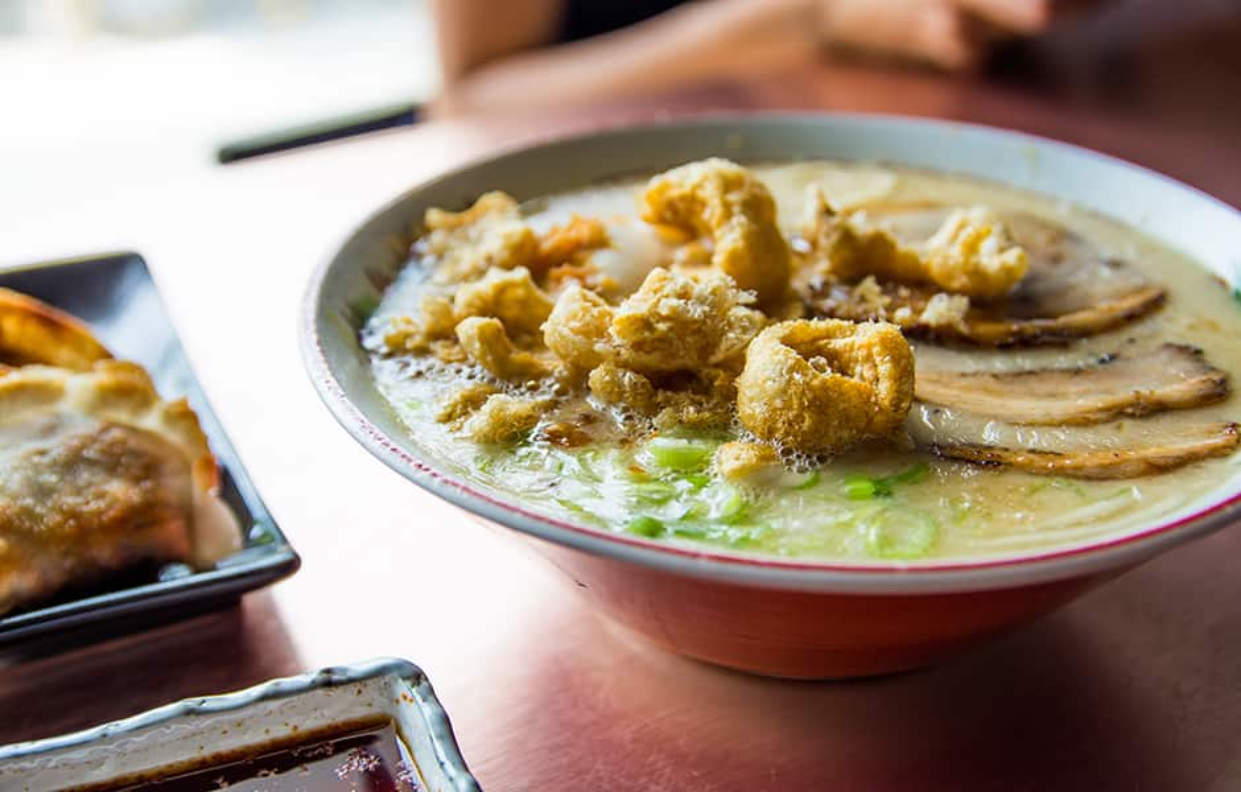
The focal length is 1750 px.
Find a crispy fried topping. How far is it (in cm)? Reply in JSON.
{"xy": [825, 384], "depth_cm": 34.3}
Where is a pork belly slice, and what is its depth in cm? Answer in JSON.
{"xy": [1030, 308], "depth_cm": 41.3}
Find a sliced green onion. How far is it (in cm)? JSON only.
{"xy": [882, 483], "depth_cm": 34.3}
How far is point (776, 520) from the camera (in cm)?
33.4
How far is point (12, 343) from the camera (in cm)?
41.6
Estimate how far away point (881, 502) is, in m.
0.337
